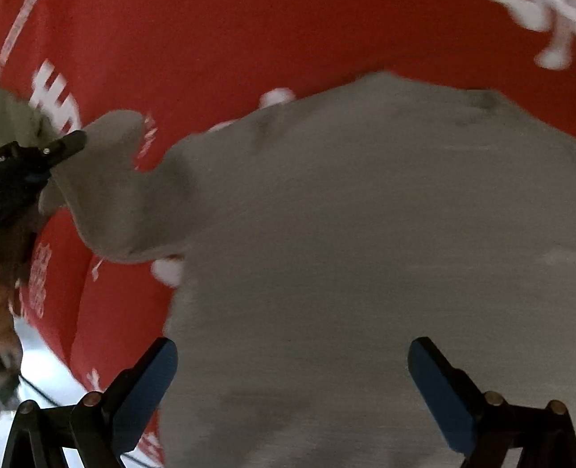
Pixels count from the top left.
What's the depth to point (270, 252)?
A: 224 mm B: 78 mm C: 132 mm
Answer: A
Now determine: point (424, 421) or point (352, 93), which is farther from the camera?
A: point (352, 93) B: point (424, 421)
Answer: A
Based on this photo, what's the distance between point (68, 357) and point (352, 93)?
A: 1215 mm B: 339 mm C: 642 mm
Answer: C
